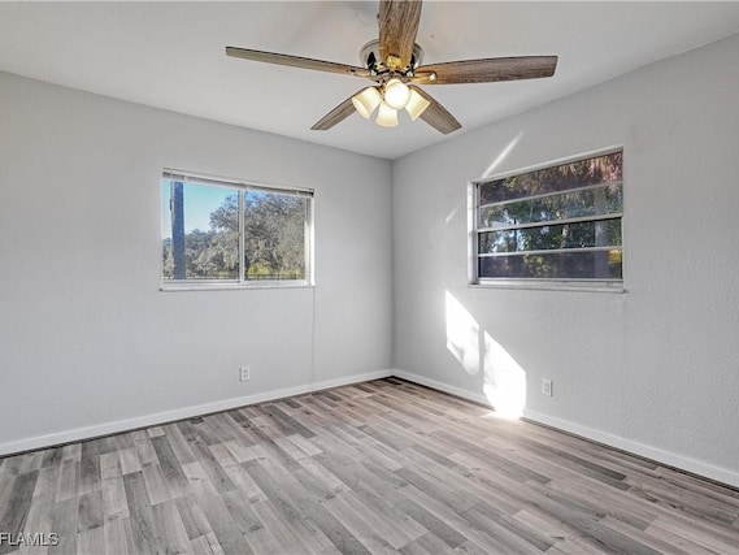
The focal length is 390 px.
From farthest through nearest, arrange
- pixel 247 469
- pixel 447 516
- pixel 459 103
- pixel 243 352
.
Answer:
pixel 243 352, pixel 459 103, pixel 247 469, pixel 447 516

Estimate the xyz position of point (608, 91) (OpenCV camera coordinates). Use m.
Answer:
(1.62, -1.25, 2.59)

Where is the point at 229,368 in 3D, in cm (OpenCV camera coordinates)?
(-122, 79, 348)

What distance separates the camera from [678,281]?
7.51ft

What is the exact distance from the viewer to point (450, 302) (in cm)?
382

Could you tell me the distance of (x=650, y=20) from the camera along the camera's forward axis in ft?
6.47

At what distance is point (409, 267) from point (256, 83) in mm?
2331

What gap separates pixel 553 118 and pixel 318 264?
7.98 feet

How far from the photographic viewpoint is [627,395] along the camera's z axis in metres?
2.51

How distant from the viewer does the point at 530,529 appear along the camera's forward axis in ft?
5.88

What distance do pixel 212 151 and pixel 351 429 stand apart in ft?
8.37

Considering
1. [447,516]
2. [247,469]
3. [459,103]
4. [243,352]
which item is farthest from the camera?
[243,352]

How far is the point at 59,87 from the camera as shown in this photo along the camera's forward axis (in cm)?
280

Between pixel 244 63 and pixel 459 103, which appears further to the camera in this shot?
pixel 459 103

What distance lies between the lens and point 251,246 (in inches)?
146

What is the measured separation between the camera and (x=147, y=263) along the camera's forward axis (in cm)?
311

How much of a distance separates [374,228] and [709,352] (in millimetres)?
3077

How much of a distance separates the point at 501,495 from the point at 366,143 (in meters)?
3.21

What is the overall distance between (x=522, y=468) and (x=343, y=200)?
2.93m

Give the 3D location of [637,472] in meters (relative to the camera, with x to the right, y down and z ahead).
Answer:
(1.58, 1.14, 2.25)

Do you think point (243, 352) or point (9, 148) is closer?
point (9, 148)

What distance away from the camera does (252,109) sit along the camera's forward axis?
314 cm
